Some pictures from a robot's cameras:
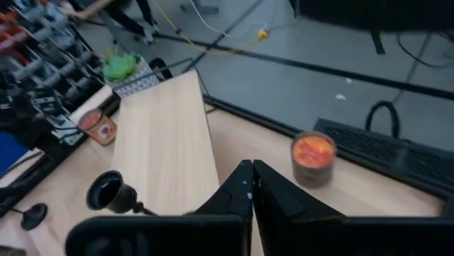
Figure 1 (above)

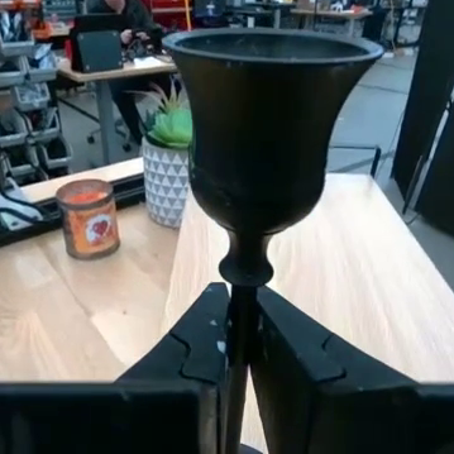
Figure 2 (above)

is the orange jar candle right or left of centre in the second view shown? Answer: left
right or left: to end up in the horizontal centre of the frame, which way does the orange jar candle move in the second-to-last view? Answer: left
